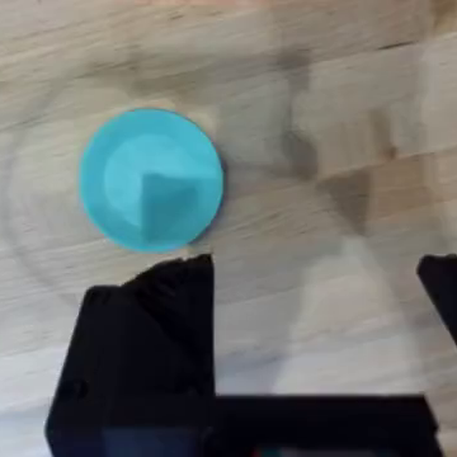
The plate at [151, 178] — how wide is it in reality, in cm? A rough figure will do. Probably around 11 centimetres.
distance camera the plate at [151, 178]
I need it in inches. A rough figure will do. It's roughly 15 inches from the lens.
